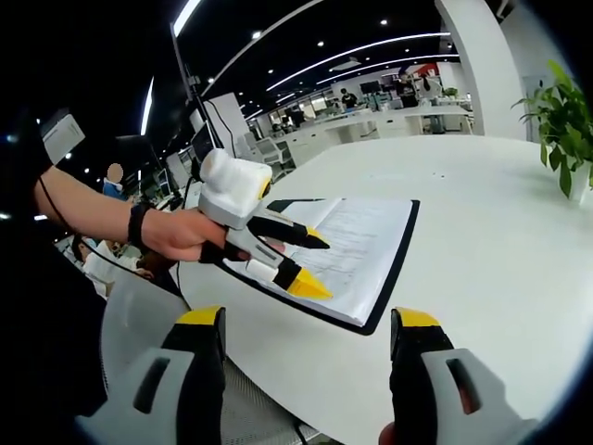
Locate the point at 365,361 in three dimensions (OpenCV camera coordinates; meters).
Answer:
(0.069, 0.150, 0.174)

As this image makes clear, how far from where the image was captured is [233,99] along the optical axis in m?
4.165

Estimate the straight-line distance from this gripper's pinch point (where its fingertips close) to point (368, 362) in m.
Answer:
0.121

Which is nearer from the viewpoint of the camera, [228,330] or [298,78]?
[228,330]

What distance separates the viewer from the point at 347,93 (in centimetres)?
494.7

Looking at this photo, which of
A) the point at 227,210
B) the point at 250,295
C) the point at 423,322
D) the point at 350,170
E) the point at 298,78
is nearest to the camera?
the point at 423,322

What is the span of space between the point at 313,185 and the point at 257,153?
3.262 metres

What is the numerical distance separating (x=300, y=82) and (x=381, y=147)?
18.633 feet

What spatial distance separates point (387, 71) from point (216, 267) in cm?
705.5

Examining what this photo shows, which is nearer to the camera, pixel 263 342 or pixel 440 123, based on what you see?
pixel 263 342

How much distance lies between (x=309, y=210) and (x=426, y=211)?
0.297m

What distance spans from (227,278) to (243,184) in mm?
284

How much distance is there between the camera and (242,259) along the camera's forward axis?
8.45 inches

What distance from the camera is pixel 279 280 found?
8.08 inches

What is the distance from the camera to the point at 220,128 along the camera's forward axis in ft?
12.948

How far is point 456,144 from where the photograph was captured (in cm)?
59.8

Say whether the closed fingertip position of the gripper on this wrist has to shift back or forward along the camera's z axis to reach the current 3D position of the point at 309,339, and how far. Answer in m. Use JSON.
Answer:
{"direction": "forward", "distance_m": 0.099}

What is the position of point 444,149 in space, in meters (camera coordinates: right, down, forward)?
(0.552, -0.304, 0.583)

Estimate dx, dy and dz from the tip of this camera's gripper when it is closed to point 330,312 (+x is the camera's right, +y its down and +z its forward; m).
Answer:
(0.031, 0.053, 0.117)

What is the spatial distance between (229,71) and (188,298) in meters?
4.886

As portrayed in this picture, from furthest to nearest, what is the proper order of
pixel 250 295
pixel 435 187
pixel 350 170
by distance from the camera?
pixel 350 170, pixel 435 187, pixel 250 295

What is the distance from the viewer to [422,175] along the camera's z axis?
0.474m

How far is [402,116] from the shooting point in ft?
5.977

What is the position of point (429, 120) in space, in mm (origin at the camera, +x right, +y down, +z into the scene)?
(2812, -2377, 3259)

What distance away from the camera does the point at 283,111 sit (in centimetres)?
508.4

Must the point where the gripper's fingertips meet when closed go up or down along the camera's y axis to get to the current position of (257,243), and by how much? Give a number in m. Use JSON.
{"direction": "up", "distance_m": 0.044}

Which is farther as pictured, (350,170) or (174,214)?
(350,170)
